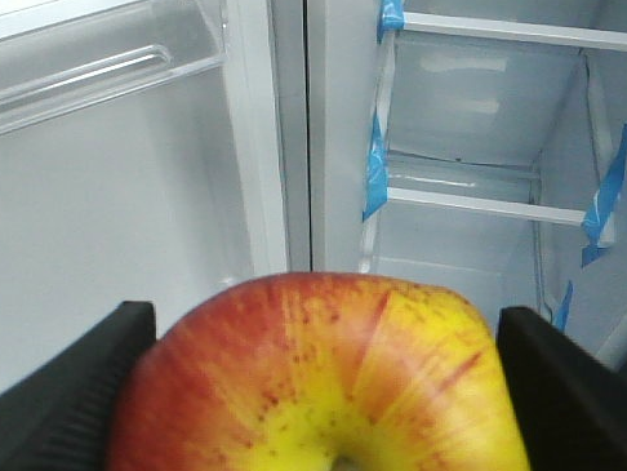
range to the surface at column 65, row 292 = 45.8 cm
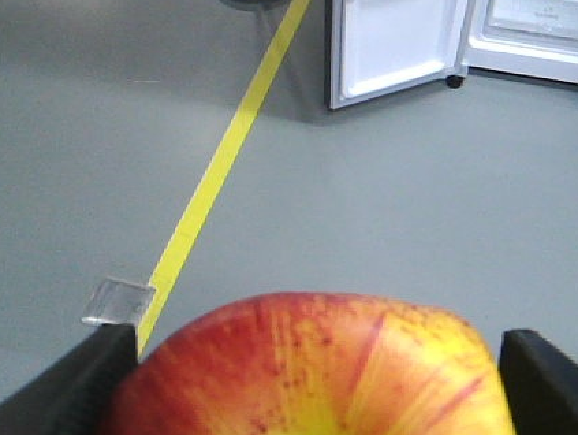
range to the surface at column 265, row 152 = 169.6 cm
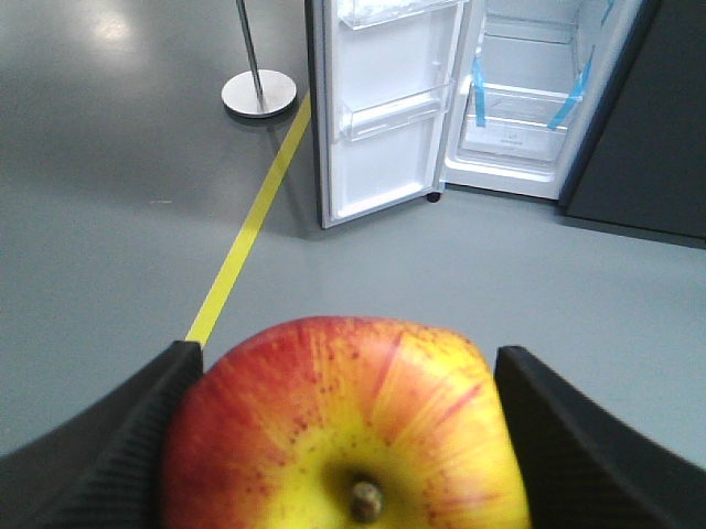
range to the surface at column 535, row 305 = 144.2 cm
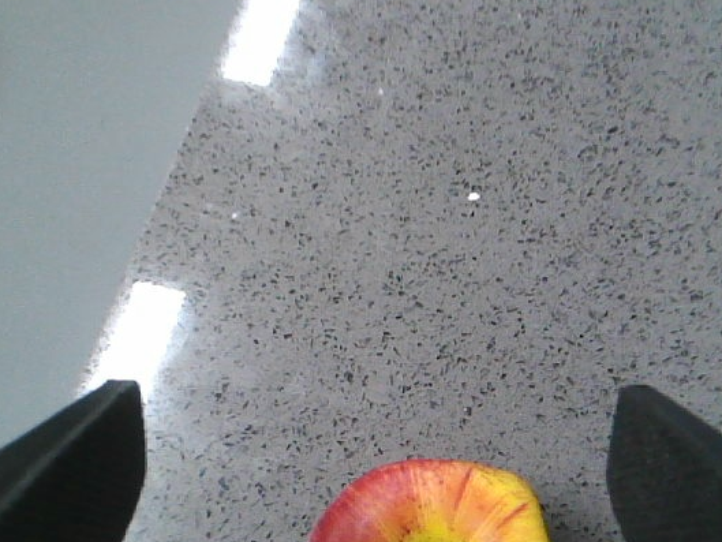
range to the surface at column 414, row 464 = 17.5 cm
